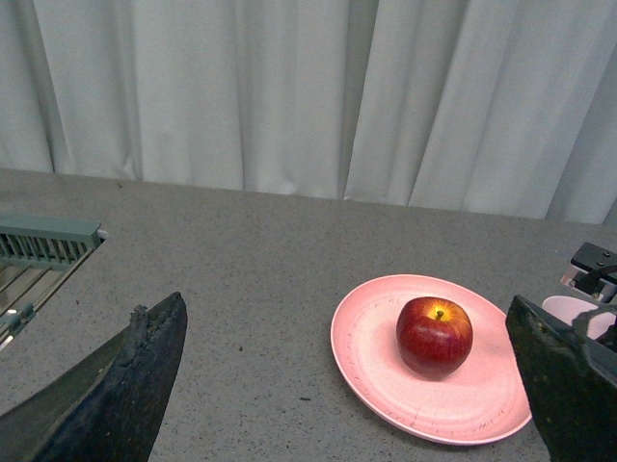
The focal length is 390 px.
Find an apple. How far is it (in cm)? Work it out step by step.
Location: (434, 326)
Edges: (434, 296), (434, 377)
Size in the image = 377 − 296 = 81 px
True size ≈ 8.4 cm
Distance from the camera = focal length × true size / size in the image = 390 × 8.4 / 81 = 40.4 cm
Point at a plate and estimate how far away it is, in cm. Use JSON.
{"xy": [476, 406], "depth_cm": 39.3}
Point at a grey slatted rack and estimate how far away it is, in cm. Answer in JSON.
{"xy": [43, 249], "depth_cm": 65.4}
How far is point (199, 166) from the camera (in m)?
0.767
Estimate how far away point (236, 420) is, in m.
0.373
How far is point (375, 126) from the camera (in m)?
0.672
